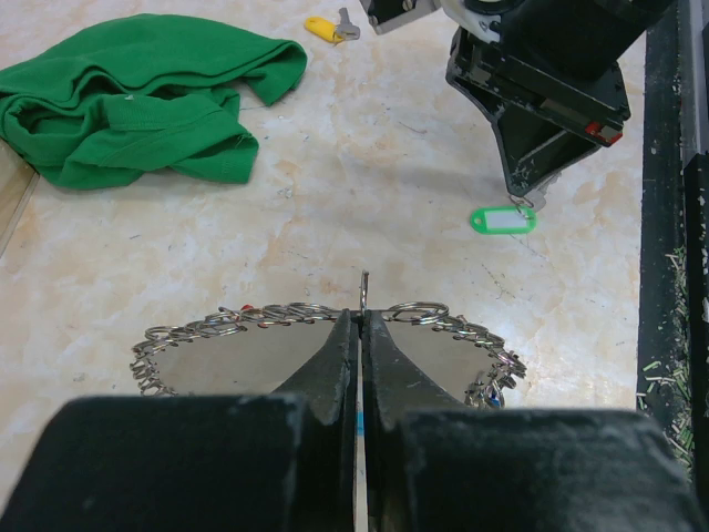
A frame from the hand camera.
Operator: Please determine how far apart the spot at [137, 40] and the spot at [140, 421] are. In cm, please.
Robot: 43.2 centimeters
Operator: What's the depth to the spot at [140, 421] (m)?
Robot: 0.033 meters
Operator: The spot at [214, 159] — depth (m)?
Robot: 0.327 meters
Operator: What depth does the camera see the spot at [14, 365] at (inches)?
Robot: 11.0 inches
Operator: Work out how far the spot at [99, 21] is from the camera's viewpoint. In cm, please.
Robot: 44.7 centimeters
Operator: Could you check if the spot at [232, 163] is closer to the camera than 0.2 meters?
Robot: no
